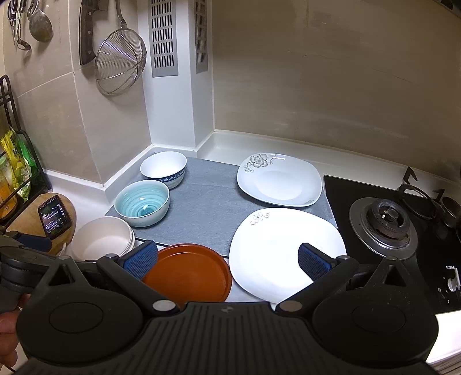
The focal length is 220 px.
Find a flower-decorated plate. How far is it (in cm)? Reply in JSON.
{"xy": [276, 178], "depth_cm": 56.6}
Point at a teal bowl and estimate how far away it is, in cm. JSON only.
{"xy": [143, 203], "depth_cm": 47.0}
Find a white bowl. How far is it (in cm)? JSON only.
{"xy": [165, 167], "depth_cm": 55.2}
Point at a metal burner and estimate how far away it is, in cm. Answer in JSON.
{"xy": [396, 238], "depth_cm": 39.6}
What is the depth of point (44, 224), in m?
0.377
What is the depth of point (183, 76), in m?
0.475
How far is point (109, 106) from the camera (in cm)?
40.9
